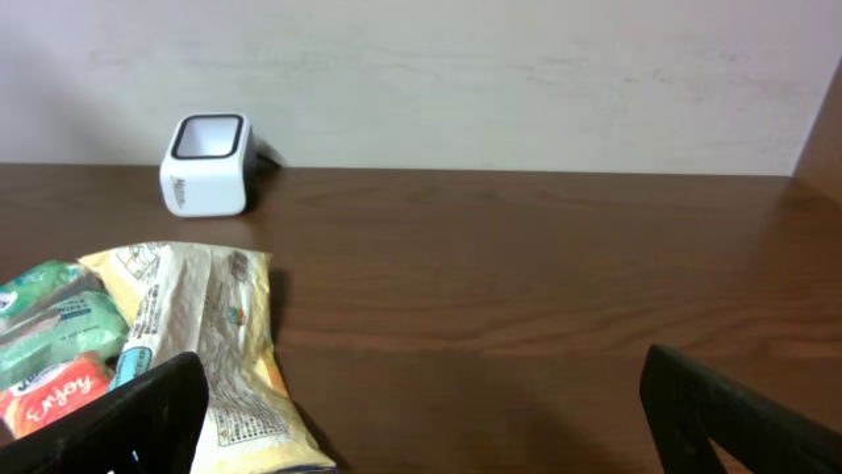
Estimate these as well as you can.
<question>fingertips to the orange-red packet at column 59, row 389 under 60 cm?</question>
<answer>Yep.</answer>
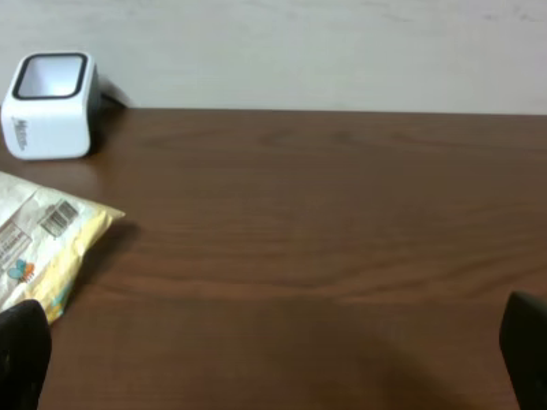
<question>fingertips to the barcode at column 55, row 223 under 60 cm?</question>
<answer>Yep.</answer>
